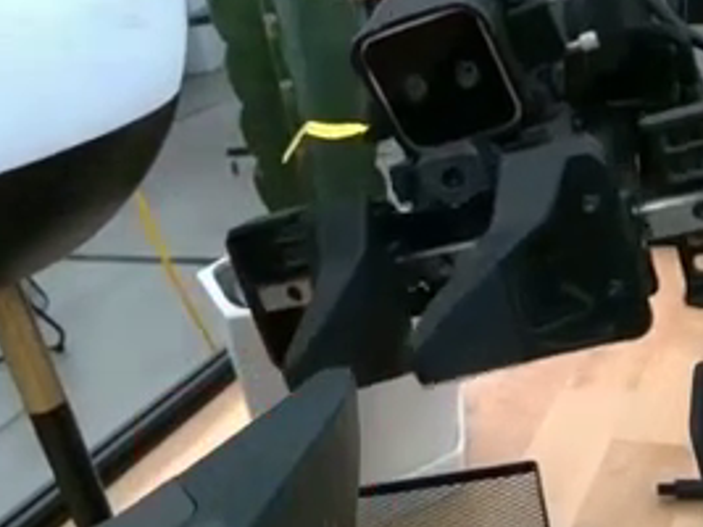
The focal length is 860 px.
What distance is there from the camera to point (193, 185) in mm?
4724

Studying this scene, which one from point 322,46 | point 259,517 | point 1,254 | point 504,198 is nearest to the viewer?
point 259,517

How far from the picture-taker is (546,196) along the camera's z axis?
21.9 cm

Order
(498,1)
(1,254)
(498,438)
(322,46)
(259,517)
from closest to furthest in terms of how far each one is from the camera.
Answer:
(259,517), (498,1), (1,254), (322,46), (498,438)

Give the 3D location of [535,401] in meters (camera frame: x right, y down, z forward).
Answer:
(0.120, 0.089, 0.542)

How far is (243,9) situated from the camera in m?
0.41

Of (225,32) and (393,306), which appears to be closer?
(393,306)

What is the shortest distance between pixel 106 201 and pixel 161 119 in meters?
0.03

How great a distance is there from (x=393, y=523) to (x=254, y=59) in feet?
0.77

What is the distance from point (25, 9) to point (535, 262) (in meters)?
0.15

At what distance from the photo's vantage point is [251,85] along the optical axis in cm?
42.5

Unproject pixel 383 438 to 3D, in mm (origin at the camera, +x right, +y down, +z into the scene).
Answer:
(18, 90, 441)

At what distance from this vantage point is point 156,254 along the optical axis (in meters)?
3.86

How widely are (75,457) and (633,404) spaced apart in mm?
324

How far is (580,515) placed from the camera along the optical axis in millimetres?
434

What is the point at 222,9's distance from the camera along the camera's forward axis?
41.5 cm

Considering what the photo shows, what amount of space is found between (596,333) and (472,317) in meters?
0.05

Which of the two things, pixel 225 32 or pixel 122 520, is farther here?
pixel 225 32

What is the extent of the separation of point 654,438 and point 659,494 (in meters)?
0.05

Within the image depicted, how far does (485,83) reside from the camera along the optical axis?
0.866 feet

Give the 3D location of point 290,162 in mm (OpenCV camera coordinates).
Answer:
(-29, -51, 430)

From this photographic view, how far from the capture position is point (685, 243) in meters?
0.24

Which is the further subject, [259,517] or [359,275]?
[359,275]
